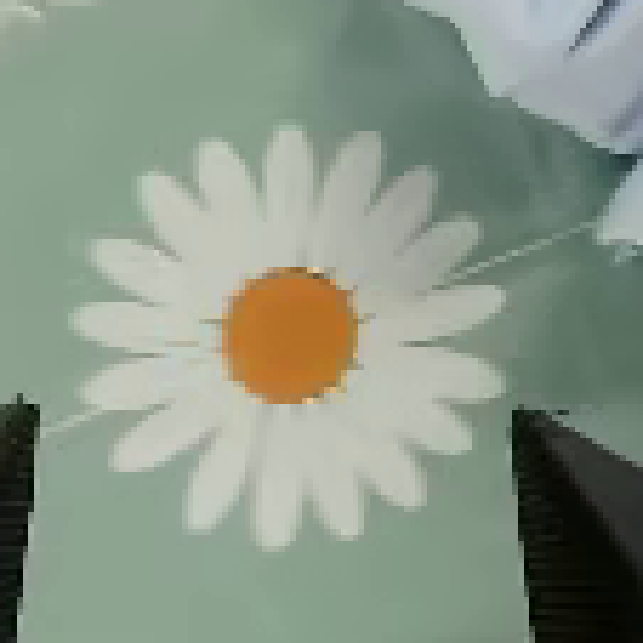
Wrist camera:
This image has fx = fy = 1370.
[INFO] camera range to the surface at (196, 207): 37.9 cm.
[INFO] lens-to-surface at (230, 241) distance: 38.1 cm.
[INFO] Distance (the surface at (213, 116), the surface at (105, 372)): 7.8 cm.
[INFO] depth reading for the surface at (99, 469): 38.9 cm.
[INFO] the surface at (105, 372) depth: 38.4 cm.
